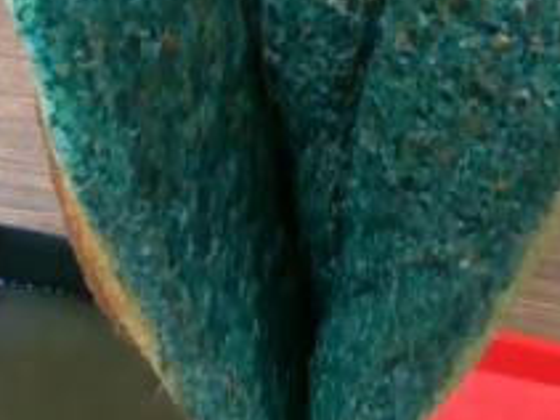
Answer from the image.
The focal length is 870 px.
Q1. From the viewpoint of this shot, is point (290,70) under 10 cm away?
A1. yes

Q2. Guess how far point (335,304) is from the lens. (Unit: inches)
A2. 3.1 in

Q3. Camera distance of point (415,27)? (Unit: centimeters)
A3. 7.1 cm

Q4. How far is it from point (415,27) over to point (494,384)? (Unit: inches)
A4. 14.1 in

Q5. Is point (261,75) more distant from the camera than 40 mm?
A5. yes

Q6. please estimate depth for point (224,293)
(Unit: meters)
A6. 0.074 m

